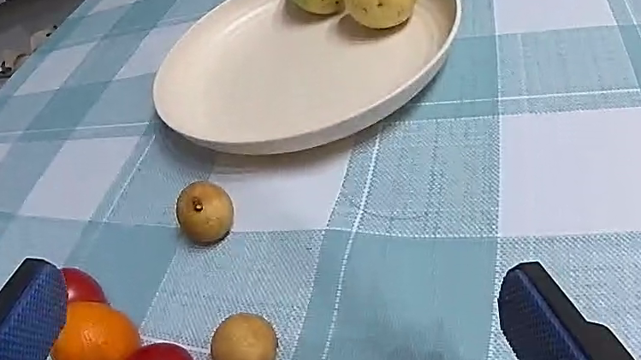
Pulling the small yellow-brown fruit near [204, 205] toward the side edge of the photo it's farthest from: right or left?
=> Right.
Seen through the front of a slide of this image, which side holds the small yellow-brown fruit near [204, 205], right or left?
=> Left.
